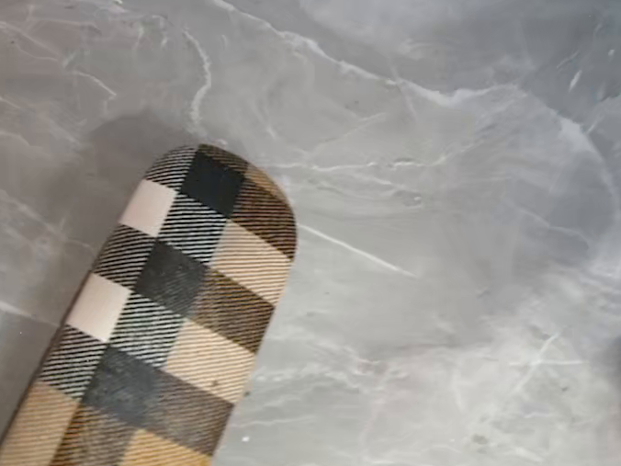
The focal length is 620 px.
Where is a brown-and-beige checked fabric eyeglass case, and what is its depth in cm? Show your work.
Location: (138, 385)
Edges: (39, 368), (213, 451)
Apparent size = sqrt((213 - 39)^2 + (451 - 368)^2) = 193 px
Actual size ≈ 5.8 cm
Distance from the camera = focal length * actual size / apparent size = 620 * 5.8 / 193 = 18.6 cm
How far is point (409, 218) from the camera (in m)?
0.27
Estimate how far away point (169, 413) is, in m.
0.19
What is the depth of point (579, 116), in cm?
30.0
